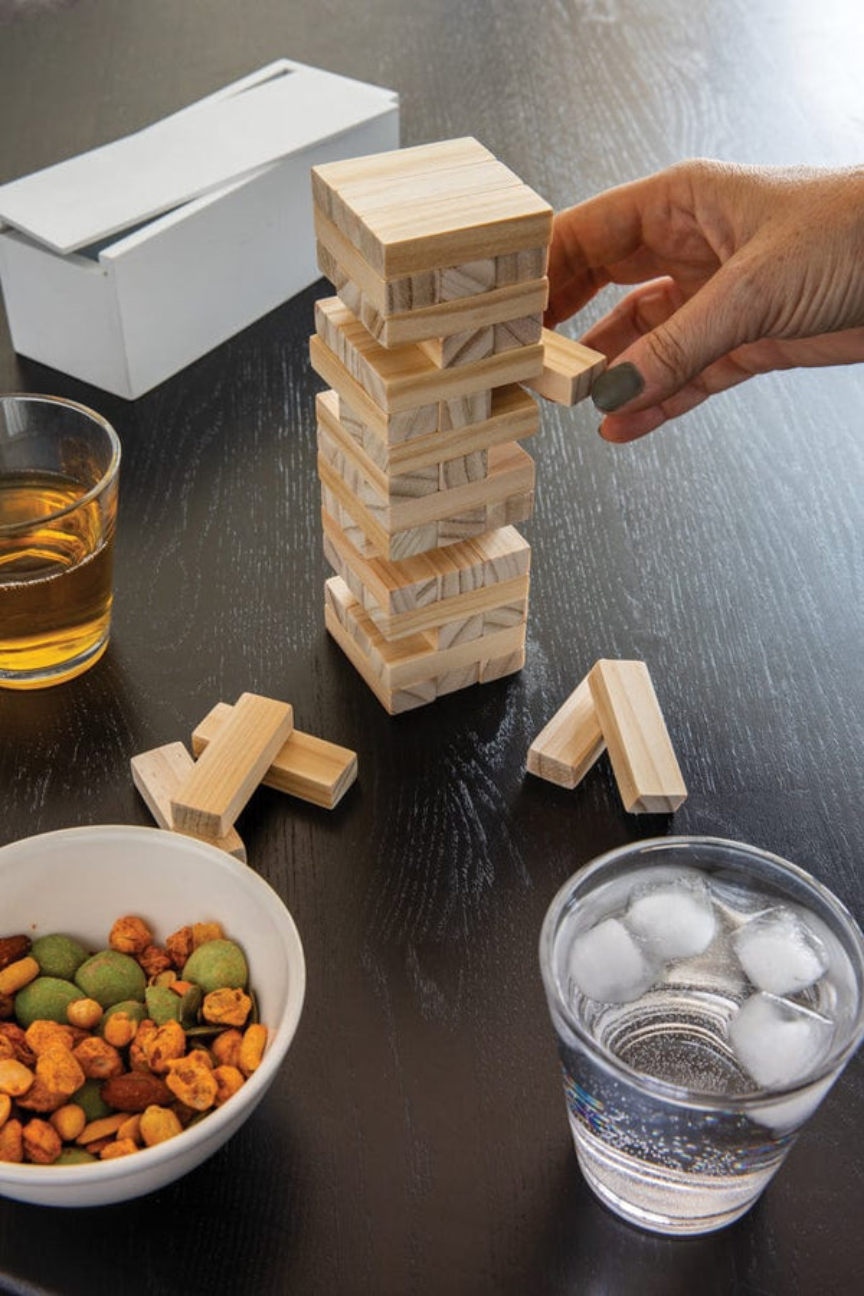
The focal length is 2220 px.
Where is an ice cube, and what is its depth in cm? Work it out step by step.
Location: (778, 1040)
Endpoints: (729, 1026), (825, 1053)
Span in the image = √((825 − 729)² + (1053 − 1026)²) = 100 px
Real span ≈ 2.3 cm
Depth = focal length × real span ÷ span in the image = 2220 × 2.3 ÷ 100 = 51.1 cm
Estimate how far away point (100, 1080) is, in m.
0.525
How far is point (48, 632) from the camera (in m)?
0.633
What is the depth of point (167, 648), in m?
0.657
